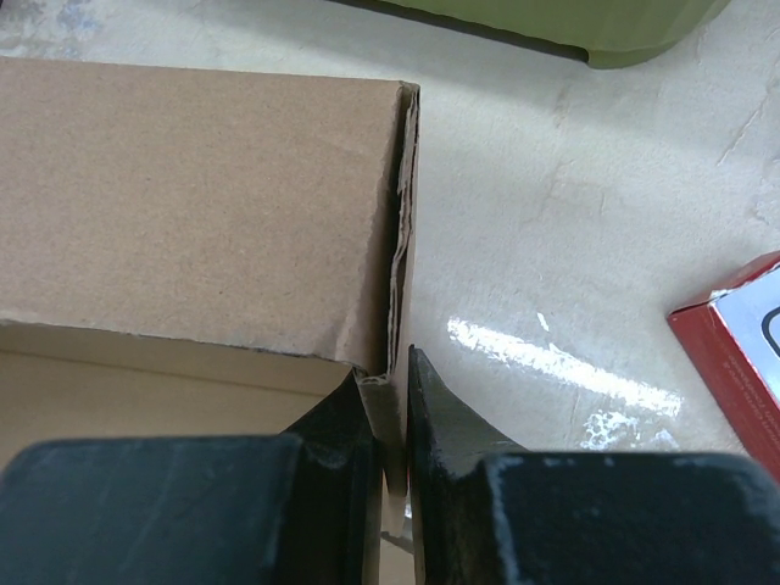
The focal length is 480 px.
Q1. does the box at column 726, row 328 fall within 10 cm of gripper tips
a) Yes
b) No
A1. b

